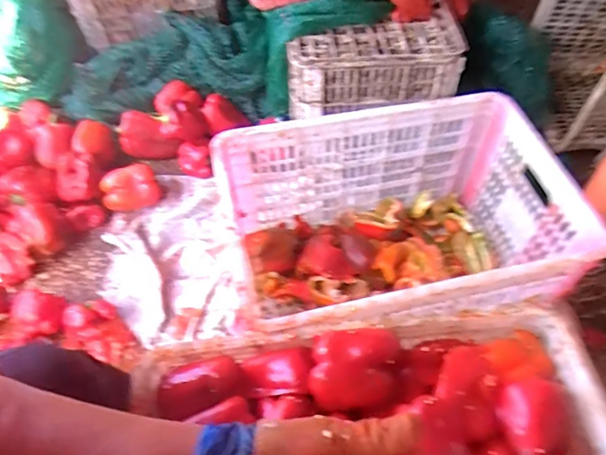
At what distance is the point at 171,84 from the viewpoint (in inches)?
43.98

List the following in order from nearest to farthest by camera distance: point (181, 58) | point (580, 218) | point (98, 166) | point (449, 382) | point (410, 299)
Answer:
point (449, 382) → point (410, 299) → point (580, 218) → point (98, 166) → point (181, 58)

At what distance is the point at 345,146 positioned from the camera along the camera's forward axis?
84.0 centimetres

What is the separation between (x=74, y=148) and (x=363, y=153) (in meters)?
0.645

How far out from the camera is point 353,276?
2.815ft

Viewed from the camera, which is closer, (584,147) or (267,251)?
(267,251)

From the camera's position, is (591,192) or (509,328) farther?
(591,192)

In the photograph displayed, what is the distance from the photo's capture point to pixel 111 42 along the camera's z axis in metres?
1.234

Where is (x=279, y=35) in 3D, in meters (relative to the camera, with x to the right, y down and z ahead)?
(-0.048, -0.394, 0.985)

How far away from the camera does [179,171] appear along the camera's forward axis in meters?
1.097

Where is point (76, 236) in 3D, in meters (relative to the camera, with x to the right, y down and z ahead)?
(-0.460, 0.019, 1.004)

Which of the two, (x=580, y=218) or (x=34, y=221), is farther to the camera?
(x=34, y=221)

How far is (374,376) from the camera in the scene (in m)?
0.515

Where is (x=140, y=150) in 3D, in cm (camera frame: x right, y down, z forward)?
(-36.0, -17.1, 109.3)

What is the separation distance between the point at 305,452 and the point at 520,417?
330mm

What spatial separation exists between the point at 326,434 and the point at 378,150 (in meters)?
0.639

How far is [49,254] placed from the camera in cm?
95.2

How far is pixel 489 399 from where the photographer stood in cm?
52.8

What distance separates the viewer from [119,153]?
1094mm

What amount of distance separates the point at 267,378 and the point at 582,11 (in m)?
1.238

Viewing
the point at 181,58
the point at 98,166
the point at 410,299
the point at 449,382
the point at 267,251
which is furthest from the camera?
the point at 181,58

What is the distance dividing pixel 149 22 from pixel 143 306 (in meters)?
0.691

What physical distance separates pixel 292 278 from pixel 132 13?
757 mm
